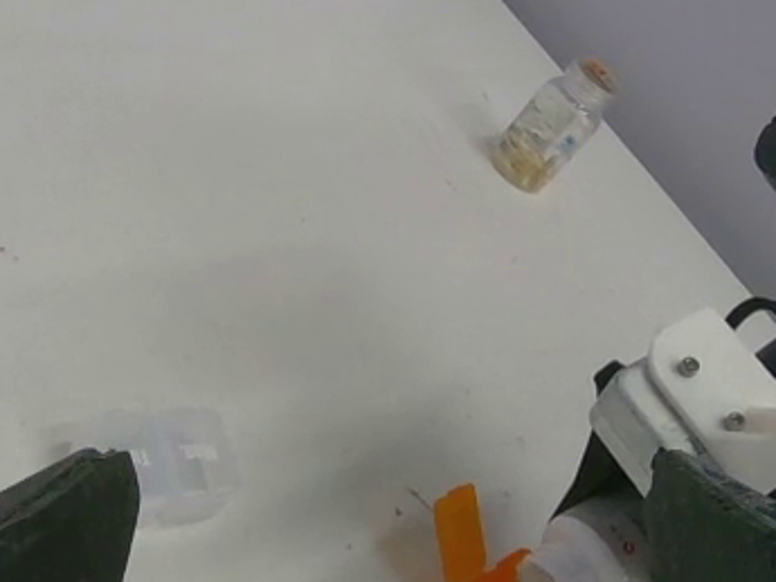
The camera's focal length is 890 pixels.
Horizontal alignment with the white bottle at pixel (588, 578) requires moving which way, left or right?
Right.
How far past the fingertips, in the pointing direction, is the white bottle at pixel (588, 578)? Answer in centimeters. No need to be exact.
7 cm.
